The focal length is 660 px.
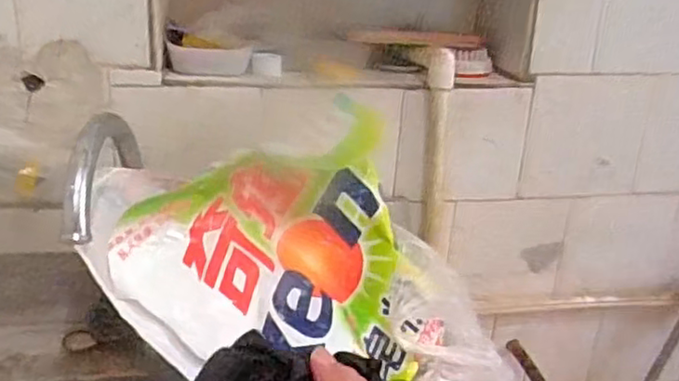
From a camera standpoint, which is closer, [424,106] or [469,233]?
[424,106]

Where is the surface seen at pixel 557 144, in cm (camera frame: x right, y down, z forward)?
(25.6, -5.4, 76.9)

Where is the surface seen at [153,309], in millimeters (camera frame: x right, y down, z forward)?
(-150, 96, 529)

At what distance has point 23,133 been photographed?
0.653 meters

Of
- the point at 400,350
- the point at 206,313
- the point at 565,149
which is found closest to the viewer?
the point at 206,313

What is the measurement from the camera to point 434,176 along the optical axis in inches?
28.88

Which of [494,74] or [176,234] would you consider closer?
[176,234]

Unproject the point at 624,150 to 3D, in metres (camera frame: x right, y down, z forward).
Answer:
(0.345, -0.049, 0.793)

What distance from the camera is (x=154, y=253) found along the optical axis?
0.547 meters

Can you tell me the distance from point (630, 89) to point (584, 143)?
0.079 metres

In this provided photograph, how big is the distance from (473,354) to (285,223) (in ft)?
0.726

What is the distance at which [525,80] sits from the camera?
28.43 inches

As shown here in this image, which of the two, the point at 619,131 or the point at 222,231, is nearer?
the point at 222,231

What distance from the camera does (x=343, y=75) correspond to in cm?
71.8

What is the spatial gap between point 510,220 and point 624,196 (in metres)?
0.146

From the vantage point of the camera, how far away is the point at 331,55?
72.1 centimetres

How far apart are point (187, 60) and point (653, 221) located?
602mm

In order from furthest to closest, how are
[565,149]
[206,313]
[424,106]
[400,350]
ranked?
[565,149]
[424,106]
[400,350]
[206,313]

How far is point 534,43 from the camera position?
2.306ft

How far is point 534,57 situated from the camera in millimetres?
710

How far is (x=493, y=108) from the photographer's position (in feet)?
2.421

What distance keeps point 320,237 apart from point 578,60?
0.347 meters

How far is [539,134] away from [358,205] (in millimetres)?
255
